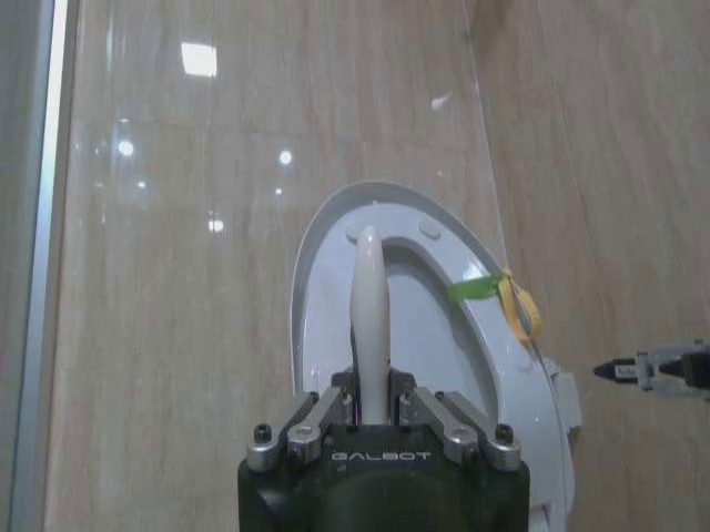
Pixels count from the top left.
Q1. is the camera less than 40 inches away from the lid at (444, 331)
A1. yes

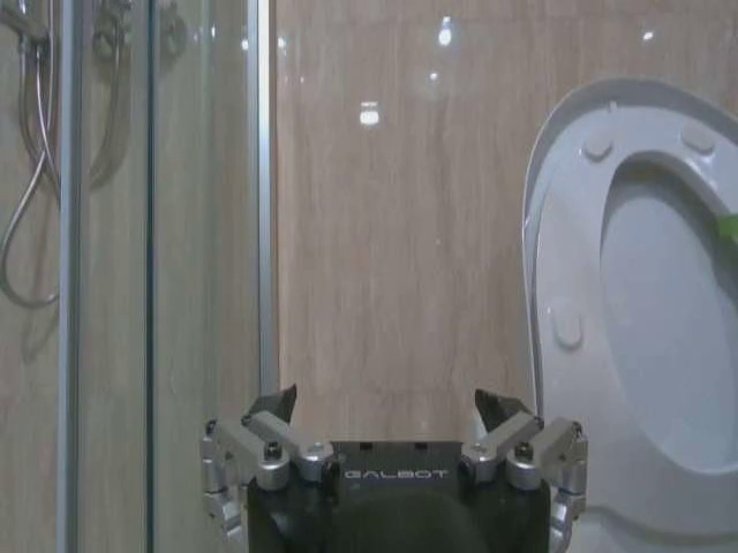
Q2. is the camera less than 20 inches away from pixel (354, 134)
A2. no

